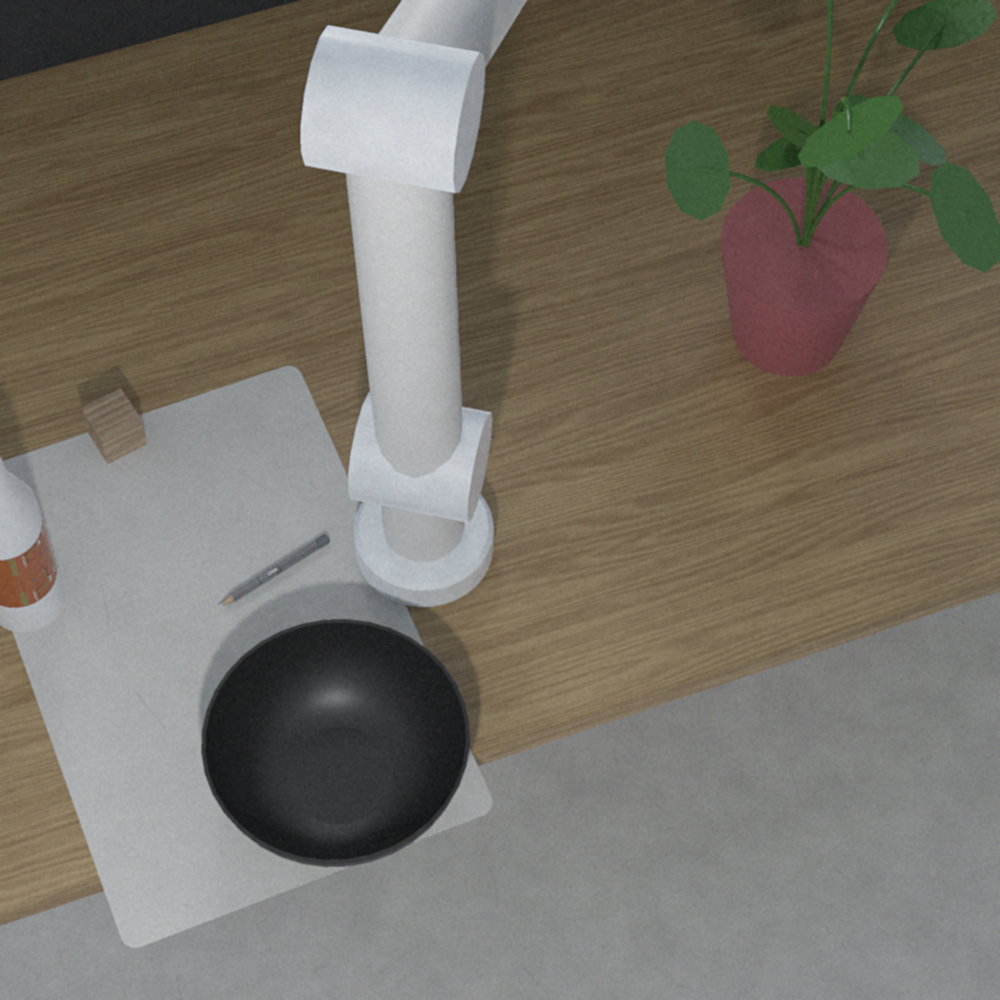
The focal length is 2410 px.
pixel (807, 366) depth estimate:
2.00 m
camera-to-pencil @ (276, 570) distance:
1.90 m
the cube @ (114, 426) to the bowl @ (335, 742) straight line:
0.32 m
